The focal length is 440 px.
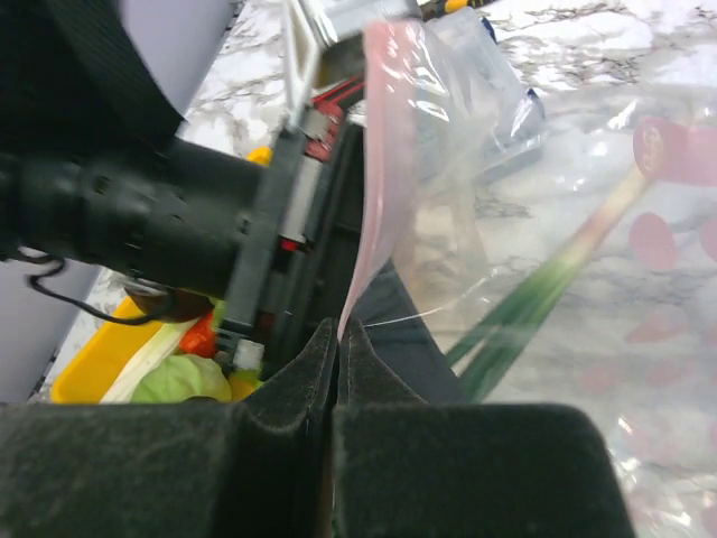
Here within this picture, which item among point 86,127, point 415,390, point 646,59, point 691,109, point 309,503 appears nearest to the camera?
point 309,503

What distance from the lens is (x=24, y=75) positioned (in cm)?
11.5

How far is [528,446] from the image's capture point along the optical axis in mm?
32

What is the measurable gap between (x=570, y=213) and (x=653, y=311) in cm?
10.8

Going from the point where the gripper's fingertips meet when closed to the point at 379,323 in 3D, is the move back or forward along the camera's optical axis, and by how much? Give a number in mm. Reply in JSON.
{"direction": "forward", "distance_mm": 26}

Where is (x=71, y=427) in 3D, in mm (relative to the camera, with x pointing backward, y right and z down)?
(-33, -22, 12)

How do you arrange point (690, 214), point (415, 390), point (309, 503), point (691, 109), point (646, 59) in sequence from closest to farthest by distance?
1. point (309, 503)
2. point (415, 390)
3. point (690, 214)
4. point (691, 109)
5. point (646, 59)

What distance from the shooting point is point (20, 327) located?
60.3 centimetres

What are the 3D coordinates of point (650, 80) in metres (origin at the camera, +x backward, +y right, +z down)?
(-0.415, 0.276, -0.183)

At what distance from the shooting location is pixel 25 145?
0.452ft

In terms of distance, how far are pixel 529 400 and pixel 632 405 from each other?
0.241ft

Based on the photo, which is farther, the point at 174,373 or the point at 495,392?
the point at 174,373

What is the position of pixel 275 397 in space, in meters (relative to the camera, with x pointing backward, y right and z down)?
(-0.083, -0.016, 0.024)

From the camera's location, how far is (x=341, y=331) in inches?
5.20

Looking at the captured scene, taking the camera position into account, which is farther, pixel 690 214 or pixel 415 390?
pixel 690 214

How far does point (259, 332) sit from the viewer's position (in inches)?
5.78

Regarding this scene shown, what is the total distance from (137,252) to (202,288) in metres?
0.025

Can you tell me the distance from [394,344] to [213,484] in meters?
0.148

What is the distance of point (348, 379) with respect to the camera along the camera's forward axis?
93 mm

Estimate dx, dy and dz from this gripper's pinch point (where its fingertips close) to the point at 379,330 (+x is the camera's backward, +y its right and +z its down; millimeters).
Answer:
(-27, 13, 4)

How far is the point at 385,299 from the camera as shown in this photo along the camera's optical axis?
176mm

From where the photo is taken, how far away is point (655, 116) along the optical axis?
400 millimetres

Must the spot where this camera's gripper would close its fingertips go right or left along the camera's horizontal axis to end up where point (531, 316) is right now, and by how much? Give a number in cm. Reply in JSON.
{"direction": "right", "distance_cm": 8.1}

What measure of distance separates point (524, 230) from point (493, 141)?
9.3cm

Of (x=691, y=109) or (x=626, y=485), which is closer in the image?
(x=626, y=485)

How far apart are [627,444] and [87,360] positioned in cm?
53.1

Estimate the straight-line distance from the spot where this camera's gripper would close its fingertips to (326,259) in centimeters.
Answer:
2.7
